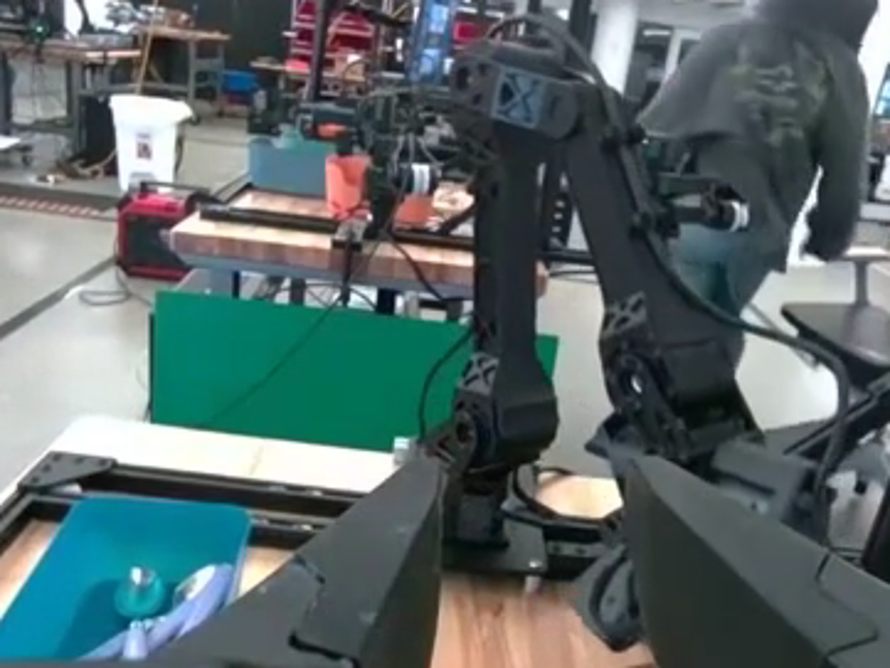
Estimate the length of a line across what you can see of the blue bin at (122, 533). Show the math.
True size ≈ 16.6 cm
Edges: (9, 609), (236, 508)
Size in pixels = √((236 − 9)² + (609 − 508)²) = 248 px
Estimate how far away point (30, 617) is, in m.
0.50
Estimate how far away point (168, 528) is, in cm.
61.0
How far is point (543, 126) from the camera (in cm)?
54.8
